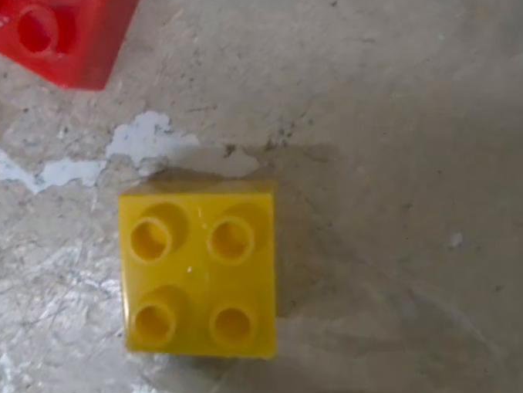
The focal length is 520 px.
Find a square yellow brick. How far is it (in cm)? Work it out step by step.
Position in the image: (201, 232)
Edges: (196, 186), (199, 354)
Size in the image = sqrt((199 - 196)^2 + (354 - 186)^2) = 168 px
True size: about 3.2 cm
Distance = focal length * true size / size in the image = 520 * 3.2 / 168 = 9.9 cm
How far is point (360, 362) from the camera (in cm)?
12.2
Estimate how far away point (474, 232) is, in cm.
11.3
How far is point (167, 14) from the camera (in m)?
0.118
